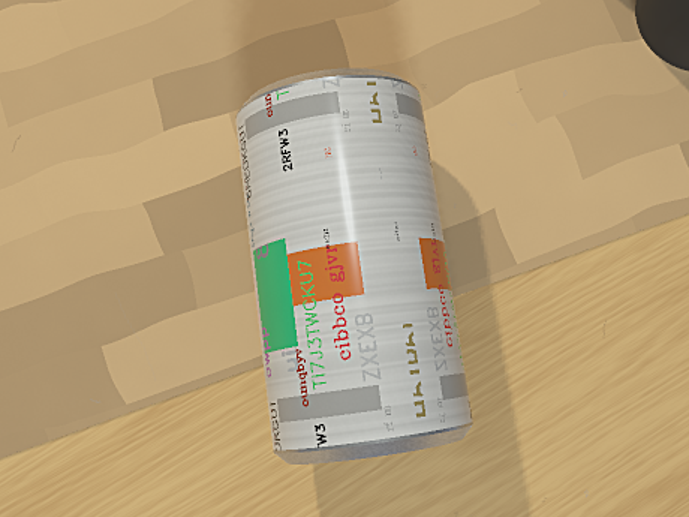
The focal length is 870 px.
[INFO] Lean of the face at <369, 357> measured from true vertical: 86 degrees
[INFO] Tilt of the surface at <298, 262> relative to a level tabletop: 29 degrees
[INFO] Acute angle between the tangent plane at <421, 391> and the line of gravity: 61 degrees
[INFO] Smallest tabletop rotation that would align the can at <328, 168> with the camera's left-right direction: 82 degrees
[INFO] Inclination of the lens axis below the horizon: 81 degrees
